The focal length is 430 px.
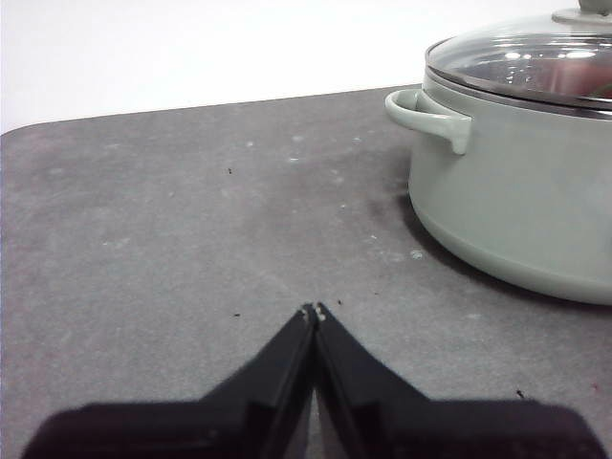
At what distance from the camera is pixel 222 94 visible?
74.9 cm

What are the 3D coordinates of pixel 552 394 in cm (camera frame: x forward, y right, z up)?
(24.1, 13.2, -9.1)

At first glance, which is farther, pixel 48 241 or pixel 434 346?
pixel 48 241

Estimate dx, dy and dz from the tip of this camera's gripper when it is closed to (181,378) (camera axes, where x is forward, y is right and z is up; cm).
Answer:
(13.0, -7.9, -6.3)

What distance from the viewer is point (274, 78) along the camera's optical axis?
756 millimetres

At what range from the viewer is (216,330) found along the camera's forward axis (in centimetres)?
29.4

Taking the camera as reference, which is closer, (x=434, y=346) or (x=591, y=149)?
(x=591, y=149)

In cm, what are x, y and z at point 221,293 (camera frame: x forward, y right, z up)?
(32.6, -6.9, -4.8)

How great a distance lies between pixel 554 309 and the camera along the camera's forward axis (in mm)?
295

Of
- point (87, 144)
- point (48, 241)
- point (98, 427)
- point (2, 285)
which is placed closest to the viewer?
point (98, 427)

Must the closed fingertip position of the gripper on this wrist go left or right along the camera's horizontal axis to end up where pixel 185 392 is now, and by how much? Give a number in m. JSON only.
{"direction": "left", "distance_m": 0.074}

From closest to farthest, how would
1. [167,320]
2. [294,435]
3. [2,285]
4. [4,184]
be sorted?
1. [294,435]
2. [167,320]
3. [2,285]
4. [4,184]

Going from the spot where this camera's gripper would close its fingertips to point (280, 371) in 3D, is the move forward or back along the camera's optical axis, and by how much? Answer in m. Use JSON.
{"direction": "back", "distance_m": 0.043}

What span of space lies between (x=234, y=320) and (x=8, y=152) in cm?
50.2

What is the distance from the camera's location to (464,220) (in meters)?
0.299

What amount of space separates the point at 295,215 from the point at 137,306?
0.164 meters

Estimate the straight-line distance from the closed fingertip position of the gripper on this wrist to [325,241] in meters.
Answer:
0.247

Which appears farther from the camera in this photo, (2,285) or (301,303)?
(2,285)

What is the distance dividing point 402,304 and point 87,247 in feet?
0.908

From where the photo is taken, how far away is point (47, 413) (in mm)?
246

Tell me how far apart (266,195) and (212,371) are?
8.94 inches

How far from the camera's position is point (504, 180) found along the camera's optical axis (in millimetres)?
265

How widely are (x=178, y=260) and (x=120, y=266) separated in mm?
46

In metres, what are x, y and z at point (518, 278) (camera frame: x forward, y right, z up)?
(0.288, 0.136, -0.032)

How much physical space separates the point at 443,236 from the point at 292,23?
0.539 metres

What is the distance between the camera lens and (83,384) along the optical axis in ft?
0.858

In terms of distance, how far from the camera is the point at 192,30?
2.254 feet
